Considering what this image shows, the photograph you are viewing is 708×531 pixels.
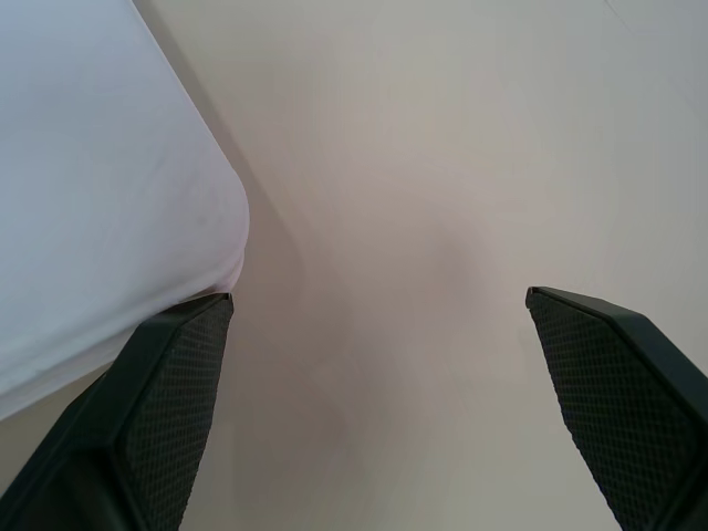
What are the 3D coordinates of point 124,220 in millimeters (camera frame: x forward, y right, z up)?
(85, -44, 9)

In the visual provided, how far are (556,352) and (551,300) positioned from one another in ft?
0.035

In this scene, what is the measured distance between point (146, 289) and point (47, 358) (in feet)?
0.064

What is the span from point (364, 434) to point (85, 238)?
73 mm

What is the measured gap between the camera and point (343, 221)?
0.126 meters

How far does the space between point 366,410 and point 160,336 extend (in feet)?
0.182

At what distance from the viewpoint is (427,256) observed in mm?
129

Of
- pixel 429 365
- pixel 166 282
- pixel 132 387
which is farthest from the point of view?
pixel 429 365

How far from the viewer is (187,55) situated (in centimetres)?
12.6

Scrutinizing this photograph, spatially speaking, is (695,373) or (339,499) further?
(339,499)

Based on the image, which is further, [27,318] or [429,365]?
[429,365]

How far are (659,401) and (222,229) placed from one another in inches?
3.19

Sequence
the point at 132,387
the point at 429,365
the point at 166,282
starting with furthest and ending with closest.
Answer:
1. the point at 429,365
2. the point at 166,282
3. the point at 132,387

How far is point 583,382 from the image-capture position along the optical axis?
7.8cm

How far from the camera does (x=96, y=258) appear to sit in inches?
3.20

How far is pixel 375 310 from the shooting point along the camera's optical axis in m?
0.118

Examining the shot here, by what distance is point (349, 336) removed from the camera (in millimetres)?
113

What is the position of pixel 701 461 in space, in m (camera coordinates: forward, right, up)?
(0.055, 0.045, -0.025)

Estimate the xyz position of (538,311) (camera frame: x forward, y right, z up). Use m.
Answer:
(0.096, 0.042, -0.010)

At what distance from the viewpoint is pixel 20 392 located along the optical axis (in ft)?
0.244

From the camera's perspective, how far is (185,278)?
0.084m

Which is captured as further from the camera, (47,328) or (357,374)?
(357,374)
